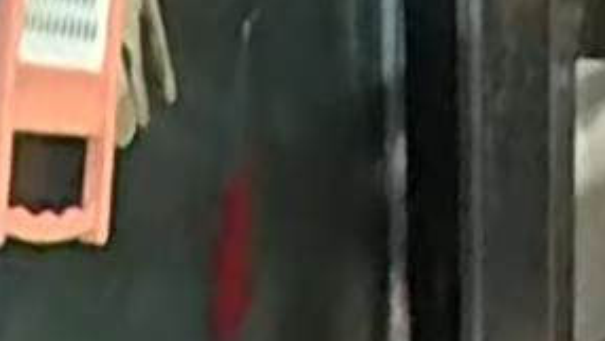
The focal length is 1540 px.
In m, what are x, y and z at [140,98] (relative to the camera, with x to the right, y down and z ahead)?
(-0.095, -0.042, 0.898)

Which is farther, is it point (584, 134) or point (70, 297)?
point (584, 134)

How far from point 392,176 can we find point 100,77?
40.9 cm

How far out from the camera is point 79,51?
845 millimetres

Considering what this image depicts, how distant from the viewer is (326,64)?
1.132 meters

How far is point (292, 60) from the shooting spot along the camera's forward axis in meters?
1.130

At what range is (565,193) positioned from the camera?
741 millimetres

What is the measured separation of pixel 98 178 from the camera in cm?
85.7

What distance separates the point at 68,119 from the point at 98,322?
0.680 ft

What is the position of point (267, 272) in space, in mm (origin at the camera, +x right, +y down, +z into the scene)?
(-26, 76, 1149)

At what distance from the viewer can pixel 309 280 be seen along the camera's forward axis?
47.44 inches

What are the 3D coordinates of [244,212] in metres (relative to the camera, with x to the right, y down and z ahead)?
(-0.042, 0.030, 1.099)

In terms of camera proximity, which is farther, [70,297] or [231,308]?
[231,308]

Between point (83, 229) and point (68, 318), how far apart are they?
0.174 meters

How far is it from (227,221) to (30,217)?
29.4cm

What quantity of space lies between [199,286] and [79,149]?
9.13 inches

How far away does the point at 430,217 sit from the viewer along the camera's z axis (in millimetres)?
1255

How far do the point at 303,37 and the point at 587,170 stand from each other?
237 mm

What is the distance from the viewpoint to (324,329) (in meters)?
1.228

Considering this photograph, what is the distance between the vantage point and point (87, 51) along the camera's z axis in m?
0.845
